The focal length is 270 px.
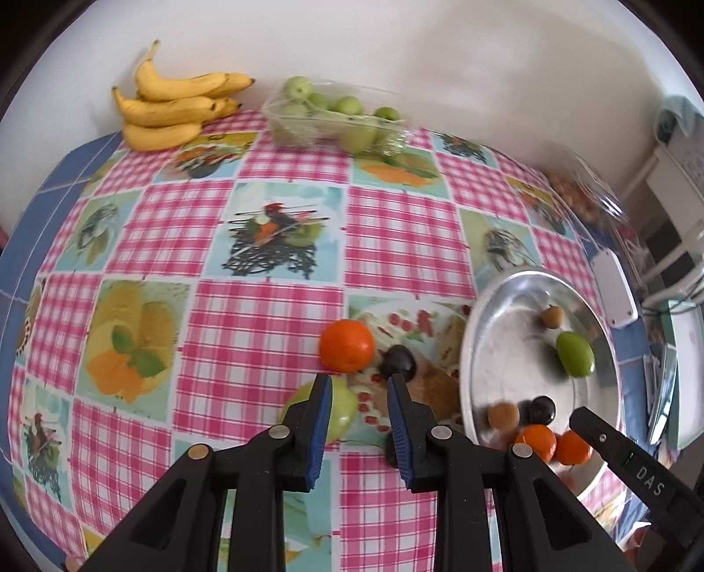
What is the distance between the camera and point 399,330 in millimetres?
210

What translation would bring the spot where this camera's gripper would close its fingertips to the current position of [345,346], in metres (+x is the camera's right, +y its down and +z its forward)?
(-0.007, -0.012, 0.035)

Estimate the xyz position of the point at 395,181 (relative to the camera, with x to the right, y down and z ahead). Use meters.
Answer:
(0.044, -0.147, 0.282)

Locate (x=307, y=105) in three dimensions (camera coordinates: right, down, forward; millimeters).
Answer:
(-68, -281, 289)

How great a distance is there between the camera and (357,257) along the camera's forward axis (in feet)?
0.765

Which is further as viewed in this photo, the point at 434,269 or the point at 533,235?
the point at 533,235

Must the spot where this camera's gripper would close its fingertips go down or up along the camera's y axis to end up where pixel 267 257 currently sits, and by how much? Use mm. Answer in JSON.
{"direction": "up", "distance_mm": 80}

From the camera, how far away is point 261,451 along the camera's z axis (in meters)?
0.065

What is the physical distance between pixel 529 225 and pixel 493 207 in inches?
2.45

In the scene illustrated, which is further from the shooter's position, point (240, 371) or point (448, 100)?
point (448, 100)

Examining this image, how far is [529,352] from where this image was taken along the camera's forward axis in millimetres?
223

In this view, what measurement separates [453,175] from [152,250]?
1.206 ft

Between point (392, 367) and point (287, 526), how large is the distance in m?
0.137

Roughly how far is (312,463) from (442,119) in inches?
19.18

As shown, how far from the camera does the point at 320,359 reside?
0.175m

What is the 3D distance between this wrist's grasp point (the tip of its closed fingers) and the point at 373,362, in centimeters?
6.8

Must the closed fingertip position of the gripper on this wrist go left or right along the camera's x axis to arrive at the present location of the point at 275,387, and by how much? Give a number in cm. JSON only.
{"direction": "left", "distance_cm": 5.7}

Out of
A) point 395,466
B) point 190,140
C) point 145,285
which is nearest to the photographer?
point 395,466

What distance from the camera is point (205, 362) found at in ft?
0.575

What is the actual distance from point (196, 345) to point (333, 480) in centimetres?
14.0

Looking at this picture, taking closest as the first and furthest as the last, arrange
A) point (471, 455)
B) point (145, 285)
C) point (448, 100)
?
point (471, 455) < point (145, 285) < point (448, 100)

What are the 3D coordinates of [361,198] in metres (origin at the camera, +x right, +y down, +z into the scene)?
(0.005, -0.115, 0.263)

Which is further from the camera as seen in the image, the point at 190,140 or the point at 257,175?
the point at 190,140

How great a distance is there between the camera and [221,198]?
23.8 centimetres

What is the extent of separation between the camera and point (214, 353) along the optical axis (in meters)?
0.179

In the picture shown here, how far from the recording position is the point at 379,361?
19.8 cm
